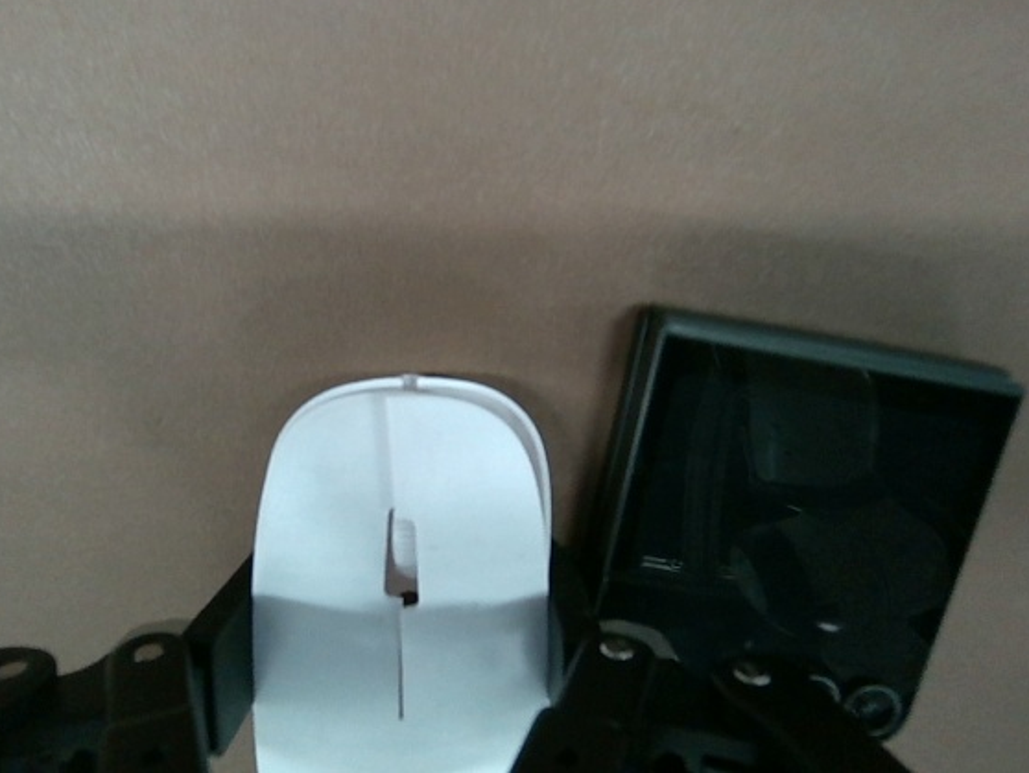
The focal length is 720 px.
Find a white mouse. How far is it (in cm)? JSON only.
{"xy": [401, 569], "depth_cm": 13.6}
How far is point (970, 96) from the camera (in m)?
0.138
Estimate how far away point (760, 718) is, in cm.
9.8
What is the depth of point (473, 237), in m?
0.141
